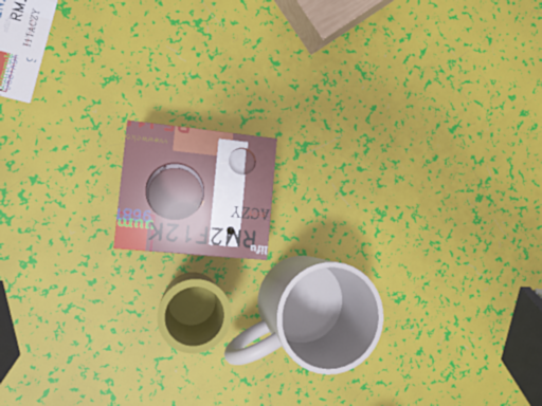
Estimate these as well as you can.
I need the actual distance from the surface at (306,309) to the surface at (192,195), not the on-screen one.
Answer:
around 128 millimeters
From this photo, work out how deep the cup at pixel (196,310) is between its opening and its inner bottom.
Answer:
around 62 millimeters
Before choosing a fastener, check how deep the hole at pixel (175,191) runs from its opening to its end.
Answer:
around 35 millimeters
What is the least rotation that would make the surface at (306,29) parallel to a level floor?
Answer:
around 90 deg
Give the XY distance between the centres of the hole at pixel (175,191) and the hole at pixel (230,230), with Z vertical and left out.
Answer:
around 45 millimeters
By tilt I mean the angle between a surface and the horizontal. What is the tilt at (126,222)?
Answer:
around 0 deg
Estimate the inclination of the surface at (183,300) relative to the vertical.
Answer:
around 90 deg
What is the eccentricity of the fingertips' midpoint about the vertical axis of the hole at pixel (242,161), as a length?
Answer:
around 69 millimeters
